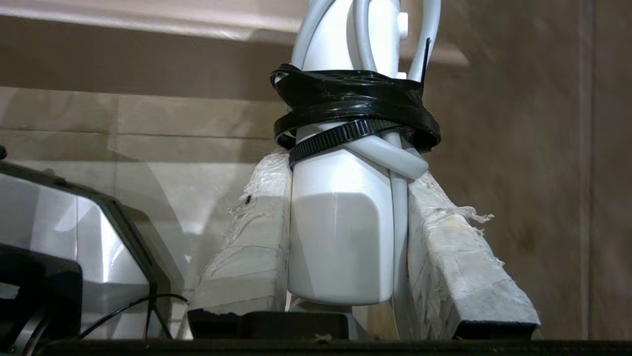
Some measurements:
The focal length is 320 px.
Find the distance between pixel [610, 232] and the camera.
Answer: 26.3cm
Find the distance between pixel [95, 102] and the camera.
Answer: 66.3cm
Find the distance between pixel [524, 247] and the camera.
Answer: 34.1cm
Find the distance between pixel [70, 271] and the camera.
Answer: 43.8cm
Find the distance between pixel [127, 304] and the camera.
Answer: 46.6cm
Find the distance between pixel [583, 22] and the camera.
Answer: 27.9cm
